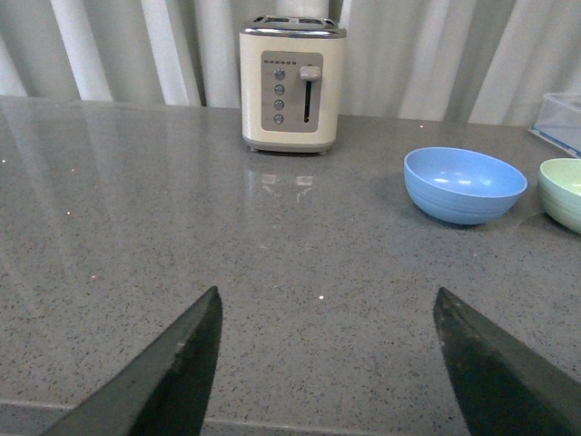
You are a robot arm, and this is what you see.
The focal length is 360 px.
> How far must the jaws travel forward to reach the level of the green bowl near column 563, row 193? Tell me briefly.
273 mm.
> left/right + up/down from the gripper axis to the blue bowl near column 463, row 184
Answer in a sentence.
The sideways and vertical offset from the gripper's axis to the blue bowl near column 463, row 184 is 218 mm right and 123 mm down.
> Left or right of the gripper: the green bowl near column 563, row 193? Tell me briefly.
Looks like right.
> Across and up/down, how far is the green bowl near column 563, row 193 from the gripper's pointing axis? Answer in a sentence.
Aligning the claw with the green bowl near column 563, row 193 in gripper coordinates takes 285 mm right and 95 mm down.
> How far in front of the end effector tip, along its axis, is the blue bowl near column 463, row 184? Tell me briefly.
Roughly 356 mm ahead of the tips.
